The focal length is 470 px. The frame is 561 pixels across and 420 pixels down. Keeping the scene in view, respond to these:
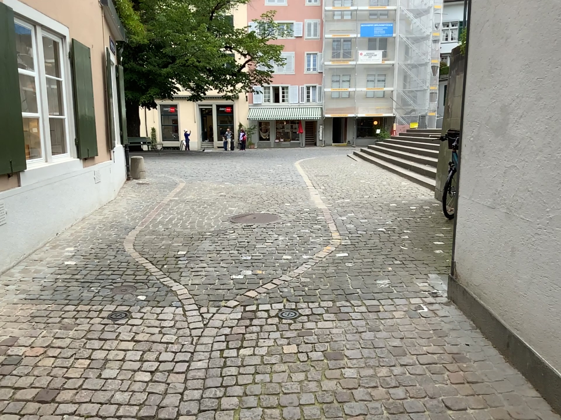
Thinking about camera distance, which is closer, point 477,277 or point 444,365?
point 444,365

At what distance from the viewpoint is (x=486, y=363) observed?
255cm

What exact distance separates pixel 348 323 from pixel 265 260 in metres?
1.50

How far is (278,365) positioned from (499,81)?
2.07 metres

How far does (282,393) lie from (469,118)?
6.82 feet

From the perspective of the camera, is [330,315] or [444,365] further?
[330,315]

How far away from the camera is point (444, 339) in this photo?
2.82 meters

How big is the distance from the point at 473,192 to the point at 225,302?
6.22ft

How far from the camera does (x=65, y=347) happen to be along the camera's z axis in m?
2.78

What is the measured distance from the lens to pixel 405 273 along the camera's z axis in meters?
3.98

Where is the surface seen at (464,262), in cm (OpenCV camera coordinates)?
(128, 36, 318)

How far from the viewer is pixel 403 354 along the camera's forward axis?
266 cm

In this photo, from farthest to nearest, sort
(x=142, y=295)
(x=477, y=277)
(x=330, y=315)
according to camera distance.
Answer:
(x=142, y=295) > (x=330, y=315) > (x=477, y=277)

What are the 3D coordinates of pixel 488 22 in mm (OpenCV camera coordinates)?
(1280, -1135, 2807)

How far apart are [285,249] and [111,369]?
8.02ft

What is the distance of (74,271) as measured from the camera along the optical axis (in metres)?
4.08

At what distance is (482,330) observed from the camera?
9.40ft

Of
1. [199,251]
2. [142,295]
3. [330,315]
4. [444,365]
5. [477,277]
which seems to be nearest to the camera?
[444,365]

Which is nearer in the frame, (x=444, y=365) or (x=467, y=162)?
(x=444, y=365)

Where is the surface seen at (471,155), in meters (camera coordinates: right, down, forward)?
(1.27, -0.36, 3.03)

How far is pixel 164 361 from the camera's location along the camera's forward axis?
2680mm

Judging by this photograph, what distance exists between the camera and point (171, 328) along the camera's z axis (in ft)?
10.1

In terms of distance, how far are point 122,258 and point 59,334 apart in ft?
5.16
